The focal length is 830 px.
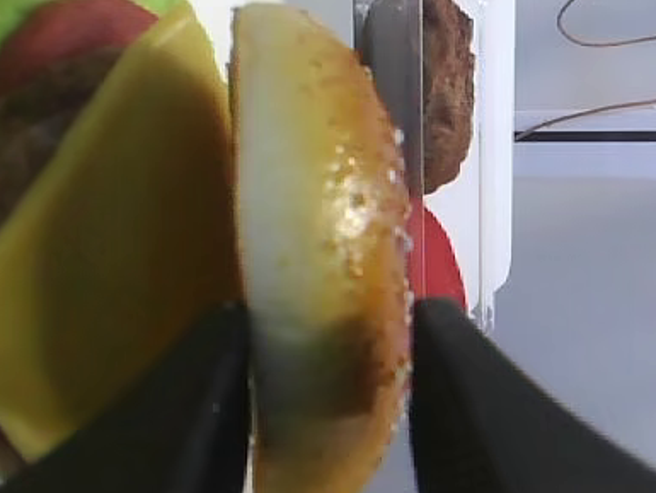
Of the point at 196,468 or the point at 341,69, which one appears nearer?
the point at 196,468

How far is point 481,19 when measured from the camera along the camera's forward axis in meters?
0.437

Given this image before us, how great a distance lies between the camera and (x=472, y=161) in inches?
17.89

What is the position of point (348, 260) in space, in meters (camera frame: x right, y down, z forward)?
(0.003, 0.002, 0.105)

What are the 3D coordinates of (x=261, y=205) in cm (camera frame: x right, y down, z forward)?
(-0.8, -0.5, 10.5)

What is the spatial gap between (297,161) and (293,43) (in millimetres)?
19

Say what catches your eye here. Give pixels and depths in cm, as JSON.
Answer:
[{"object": "cheese", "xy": [103, 241], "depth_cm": 13.4}]

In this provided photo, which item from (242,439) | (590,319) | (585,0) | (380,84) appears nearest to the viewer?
(242,439)

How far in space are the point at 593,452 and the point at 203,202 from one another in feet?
0.310

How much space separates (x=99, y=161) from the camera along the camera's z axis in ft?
0.435

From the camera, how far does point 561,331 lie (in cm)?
181.0

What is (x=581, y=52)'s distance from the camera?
1433 mm

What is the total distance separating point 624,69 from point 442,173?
1.182 meters

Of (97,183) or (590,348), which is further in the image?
(590,348)

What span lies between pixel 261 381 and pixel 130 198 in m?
0.045

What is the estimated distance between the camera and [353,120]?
0.109 metres

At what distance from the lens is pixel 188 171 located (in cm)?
15.2

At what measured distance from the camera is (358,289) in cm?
10.6
